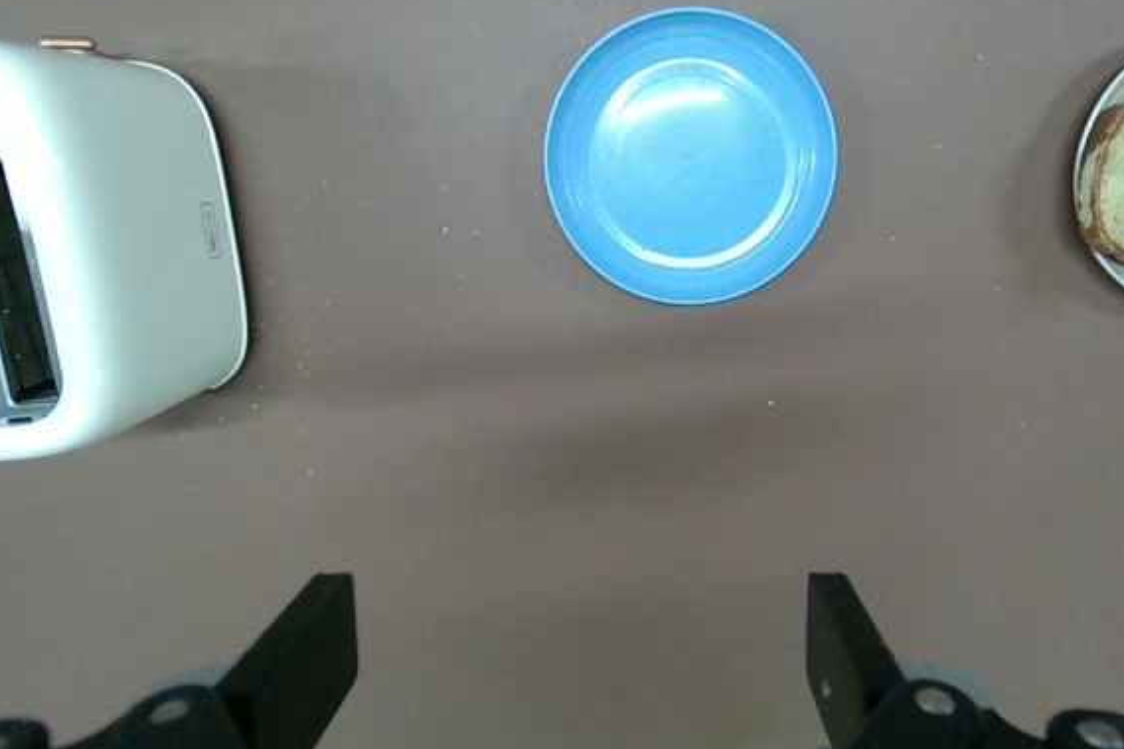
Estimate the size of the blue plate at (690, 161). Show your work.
Real span ≈ 19.9 cm
Edge pixels: (691, 8), (691, 303)
Span in the image = 303 - 8 = 295 px
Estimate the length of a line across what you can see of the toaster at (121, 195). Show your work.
Real span ≈ 22.3 cm
Edge pixels: (121, 60), (121, 429)
Span in the image = 429 - 60 = 369 px
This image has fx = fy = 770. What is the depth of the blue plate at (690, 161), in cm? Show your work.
Depth = focal length · real span / span in the image = 770 · 19.9 / 295 = 51.9 cm
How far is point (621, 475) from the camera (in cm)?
58.3
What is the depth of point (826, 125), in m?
0.517
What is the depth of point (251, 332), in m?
0.563
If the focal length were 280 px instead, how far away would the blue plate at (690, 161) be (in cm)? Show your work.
Depth = focal length · real span / span in the image = 280 · 19.9 / 295 = 18.9 cm
